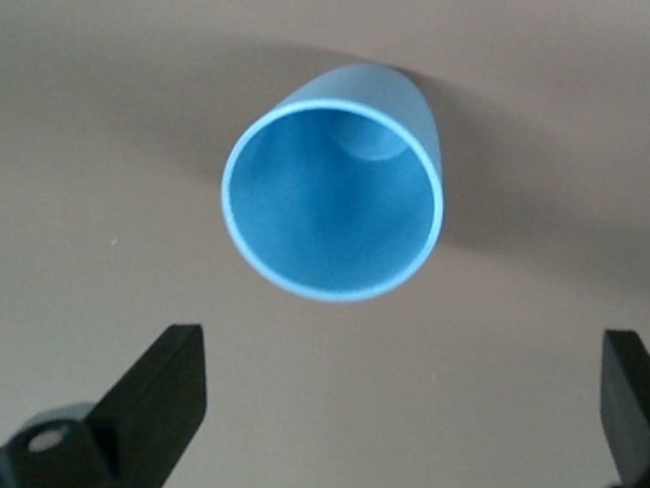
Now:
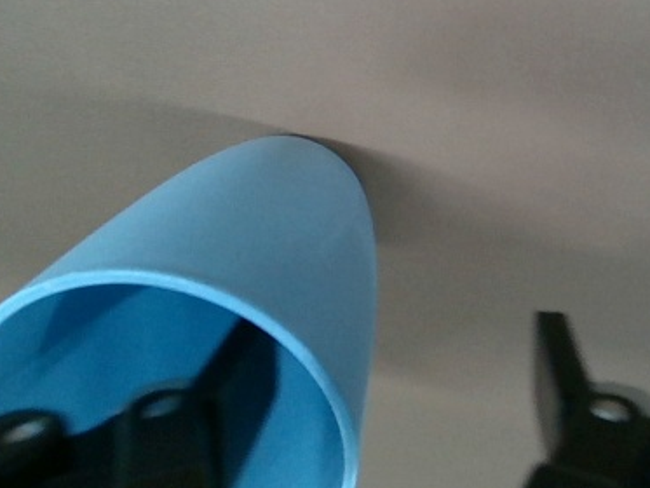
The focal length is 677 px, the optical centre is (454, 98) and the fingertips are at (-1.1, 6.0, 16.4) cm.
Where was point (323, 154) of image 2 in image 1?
[400, 75]
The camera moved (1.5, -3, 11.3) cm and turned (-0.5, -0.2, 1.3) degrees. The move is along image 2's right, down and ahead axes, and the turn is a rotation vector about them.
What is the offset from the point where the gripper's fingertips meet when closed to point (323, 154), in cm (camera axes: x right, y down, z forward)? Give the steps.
In image 1: (400, 75)
Lens distortion: small
With the camera's turn undone = (400, 75) rotated by (0.5, 0.2, -1.3) degrees = (402, 70)
Shift in y = 70 − 154 = -84 px
Pixels from centre = 70 − 98 = -28 px
Depth = (focal length × move down − pixels from centre × move ahead) / shift = (677 × (-3) − (-28) × 11.3) / (-84) = (-2031 − (-316.4)) / (-84) = -1714.6 / (-84) = 20.4 cm
Right of the camera = (x − centre x) × depth / focal length = (323 − 454) × 20.4 / 677 = -3.9 cm
Down from the camera = (y − centre y) × depth / focal length = (154 − 98) × 20.4 / 677 = 1.7 cm
Offset = (right, down, depth) − fingertips = (-3.9, 1.7, 20.4) − (-1.1, 6.0, 16.4) = (-2.8, -4.3, 4.0) cm
Between the fingers? no
